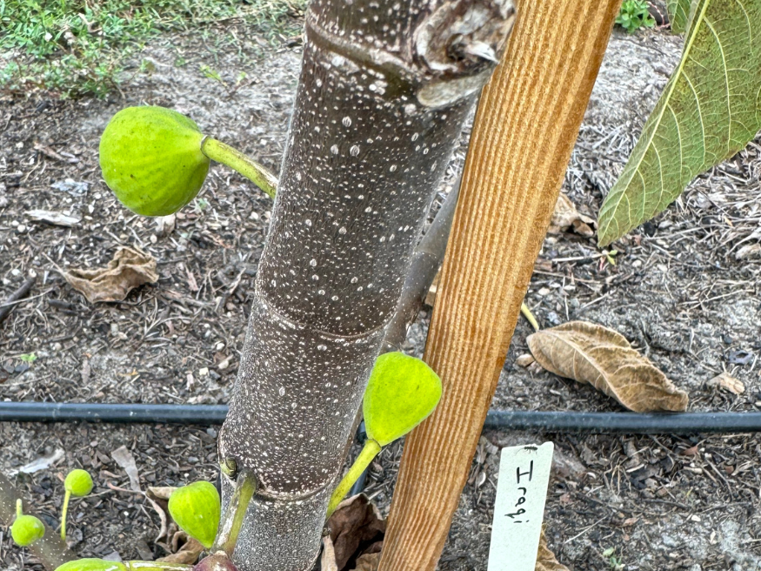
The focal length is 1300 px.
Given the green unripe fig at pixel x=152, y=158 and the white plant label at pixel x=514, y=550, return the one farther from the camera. The white plant label
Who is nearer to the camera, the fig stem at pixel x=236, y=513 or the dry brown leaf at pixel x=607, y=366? The fig stem
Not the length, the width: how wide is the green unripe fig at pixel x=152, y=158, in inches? 1.2 in
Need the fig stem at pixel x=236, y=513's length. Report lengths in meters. 0.025 m
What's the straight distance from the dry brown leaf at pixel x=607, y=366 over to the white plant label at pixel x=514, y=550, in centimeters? 17.6 cm
